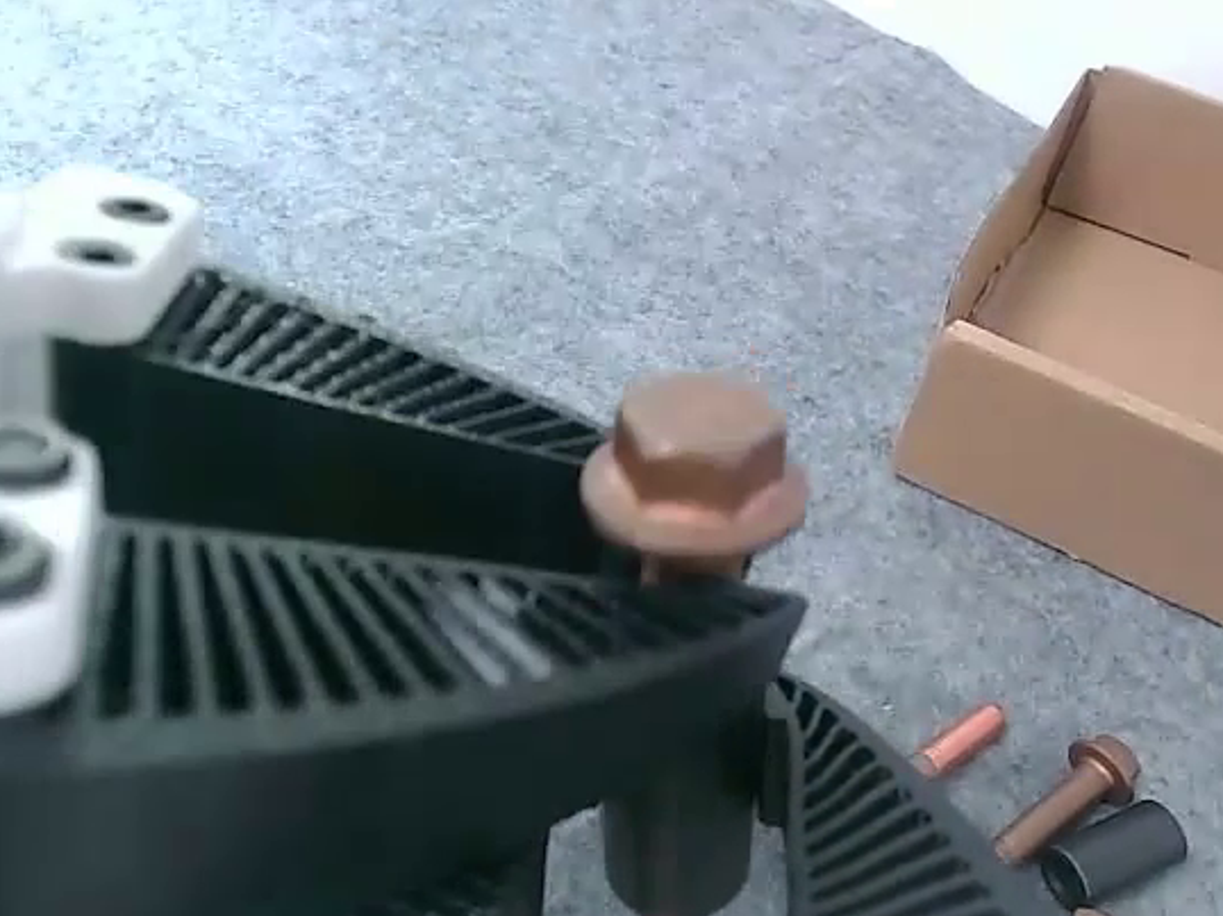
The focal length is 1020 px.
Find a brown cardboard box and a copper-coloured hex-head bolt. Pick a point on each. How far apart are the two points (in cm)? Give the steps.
Brown cardboard box: pixel (1180, 385), depth ≈ 39.2 cm
Copper-coloured hex-head bolt: pixel (1105, 767), depth ≈ 28.0 cm
Difference in the image plane ≈ 13.6 cm
Depth difference = 39.2 - 28.0 = 11.2 cm
Distance = √(difference in the image plane² + depth difference²) = √(13.6² + 11.2²) = 17.6 cm
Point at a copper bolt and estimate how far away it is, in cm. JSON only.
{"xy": [978, 728], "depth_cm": 28.8}
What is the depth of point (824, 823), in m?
0.100
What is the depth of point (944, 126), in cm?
48.4
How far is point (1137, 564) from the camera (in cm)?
32.0
